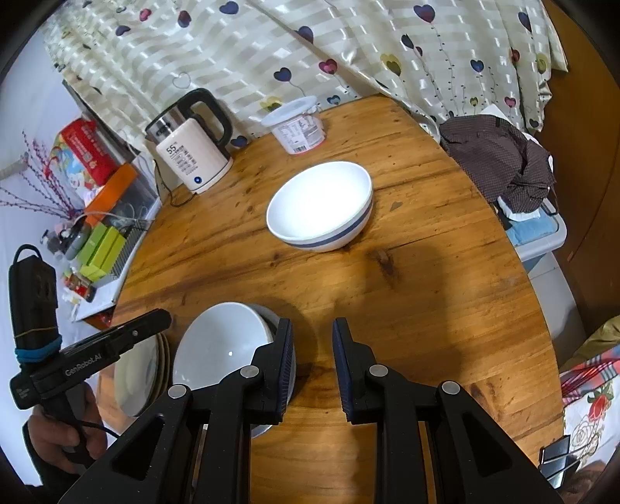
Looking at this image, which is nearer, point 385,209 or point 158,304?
point 385,209

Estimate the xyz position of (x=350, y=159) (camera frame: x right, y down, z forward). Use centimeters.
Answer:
(6.6, -16.6, 35.3)

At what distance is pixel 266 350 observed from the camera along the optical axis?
9.3 centimetres

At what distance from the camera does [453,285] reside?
0.182 m

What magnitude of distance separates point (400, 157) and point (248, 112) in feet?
1.542

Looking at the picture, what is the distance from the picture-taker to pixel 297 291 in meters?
0.252

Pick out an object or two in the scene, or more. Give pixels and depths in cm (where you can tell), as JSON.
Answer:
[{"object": "striped bowl", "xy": [321, 205], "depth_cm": 27.1}, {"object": "dark cloth", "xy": [500, 163], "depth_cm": 41.7}, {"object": "white bowl", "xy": [220, 349]}]

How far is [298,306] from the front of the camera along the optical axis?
24.2 cm

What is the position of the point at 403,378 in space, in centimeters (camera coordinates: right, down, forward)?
(3.3, 4.1, 7.3)

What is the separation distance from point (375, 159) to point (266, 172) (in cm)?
22.6

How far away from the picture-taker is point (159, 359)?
0.820 feet

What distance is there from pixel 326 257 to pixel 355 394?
198 mm

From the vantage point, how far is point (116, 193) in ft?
1.975

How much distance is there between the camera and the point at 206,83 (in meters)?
0.455

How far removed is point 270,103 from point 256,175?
0.951 ft

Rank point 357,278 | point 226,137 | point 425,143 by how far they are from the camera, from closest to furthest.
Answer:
1. point 357,278
2. point 425,143
3. point 226,137

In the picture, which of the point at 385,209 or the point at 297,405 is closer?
the point at 297,405

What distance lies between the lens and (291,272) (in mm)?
271
